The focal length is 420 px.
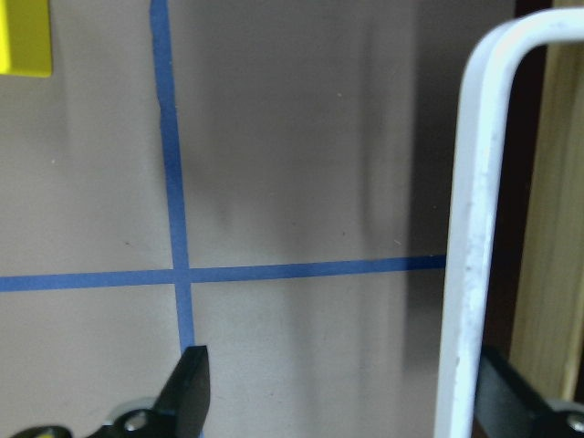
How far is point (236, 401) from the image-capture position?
0.302m

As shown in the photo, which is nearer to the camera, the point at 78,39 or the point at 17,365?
the point at 78,39

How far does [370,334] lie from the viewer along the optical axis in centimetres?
30.4

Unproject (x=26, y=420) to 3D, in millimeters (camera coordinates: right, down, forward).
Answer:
(-179, 134, 282)

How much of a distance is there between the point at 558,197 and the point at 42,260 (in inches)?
10.72

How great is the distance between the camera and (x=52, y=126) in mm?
237

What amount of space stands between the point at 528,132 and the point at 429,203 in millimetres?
113

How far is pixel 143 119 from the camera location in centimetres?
24.3

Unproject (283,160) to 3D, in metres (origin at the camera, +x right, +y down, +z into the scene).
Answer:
(-0.007, -0.037, 0.261)

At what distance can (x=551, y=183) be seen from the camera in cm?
16.2

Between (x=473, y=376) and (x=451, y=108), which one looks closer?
(x=473, y=376)

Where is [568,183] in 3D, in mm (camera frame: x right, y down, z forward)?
(101, -14, 156)

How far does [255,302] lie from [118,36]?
0.586 ft

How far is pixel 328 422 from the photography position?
0.319m

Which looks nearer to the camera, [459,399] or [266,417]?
[459,399]

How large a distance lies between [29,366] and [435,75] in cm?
31.7

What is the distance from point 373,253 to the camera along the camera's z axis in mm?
287

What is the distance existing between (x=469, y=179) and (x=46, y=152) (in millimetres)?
225

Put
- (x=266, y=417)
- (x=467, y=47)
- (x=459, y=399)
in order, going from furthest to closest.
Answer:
(x=266, y=417)
(x=467, y=47)
(x=459, y=399)

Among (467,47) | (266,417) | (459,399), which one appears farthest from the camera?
(266,417)

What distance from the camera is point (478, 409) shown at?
0.450 ft

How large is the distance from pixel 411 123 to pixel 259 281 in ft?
0.464

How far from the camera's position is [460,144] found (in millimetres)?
135
